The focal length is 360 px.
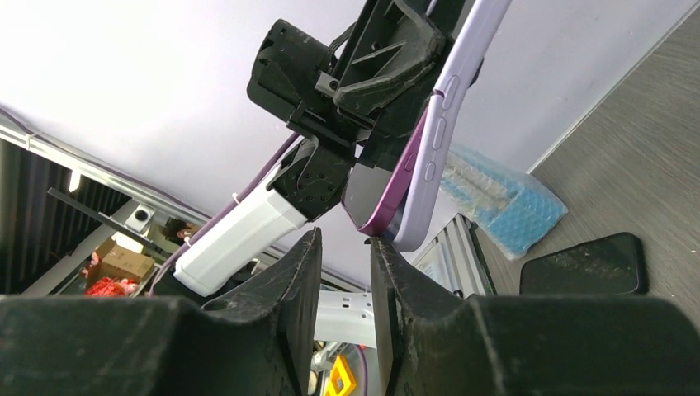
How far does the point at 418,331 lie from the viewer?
50 mm

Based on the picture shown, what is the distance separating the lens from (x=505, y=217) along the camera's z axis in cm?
49.7

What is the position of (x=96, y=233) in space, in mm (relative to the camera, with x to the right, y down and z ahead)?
(-2852, 378, 3950)

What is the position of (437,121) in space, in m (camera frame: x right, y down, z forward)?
(0.031, -0.028, 0.128)

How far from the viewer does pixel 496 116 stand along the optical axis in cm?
63.1

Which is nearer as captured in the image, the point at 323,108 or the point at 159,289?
the point at 323,108

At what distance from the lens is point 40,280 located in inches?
137.45

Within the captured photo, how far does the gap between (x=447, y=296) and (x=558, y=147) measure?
58.5 centimetres

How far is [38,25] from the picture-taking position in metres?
0.600

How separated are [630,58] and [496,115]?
207 millimetres

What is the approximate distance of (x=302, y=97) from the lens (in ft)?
0.955

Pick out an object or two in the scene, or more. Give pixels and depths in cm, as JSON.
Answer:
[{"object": "lilac case", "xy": [437, 141], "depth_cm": 13.0}]

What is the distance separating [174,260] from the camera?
0.405m

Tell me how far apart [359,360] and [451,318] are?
854mm

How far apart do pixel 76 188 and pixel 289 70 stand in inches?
151.53

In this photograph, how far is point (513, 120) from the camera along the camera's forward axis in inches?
24.89

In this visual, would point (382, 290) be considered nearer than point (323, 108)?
Yes

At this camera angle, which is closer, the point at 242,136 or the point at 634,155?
the point at 634,155
